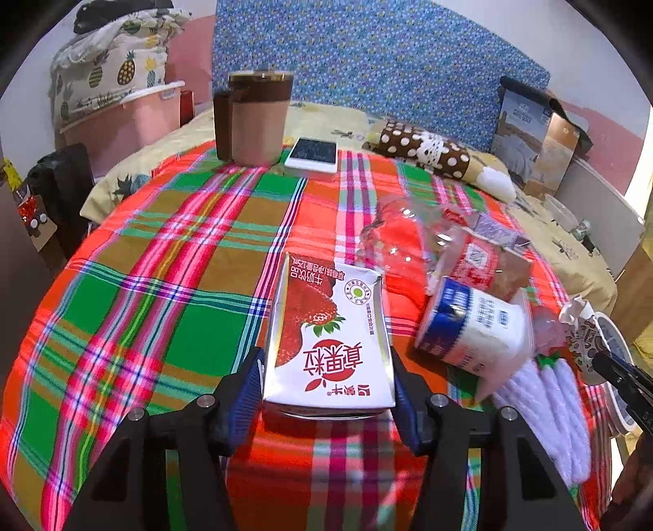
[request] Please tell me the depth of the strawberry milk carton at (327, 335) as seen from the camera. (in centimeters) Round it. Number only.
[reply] 10
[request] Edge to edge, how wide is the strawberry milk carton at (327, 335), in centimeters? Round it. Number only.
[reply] 5
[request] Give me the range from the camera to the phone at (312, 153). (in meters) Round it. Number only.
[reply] 0.33
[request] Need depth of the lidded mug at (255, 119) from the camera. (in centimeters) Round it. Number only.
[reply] 25
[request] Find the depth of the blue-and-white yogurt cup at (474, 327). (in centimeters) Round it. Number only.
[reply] 12
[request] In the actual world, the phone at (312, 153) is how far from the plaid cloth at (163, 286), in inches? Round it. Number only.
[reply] 11
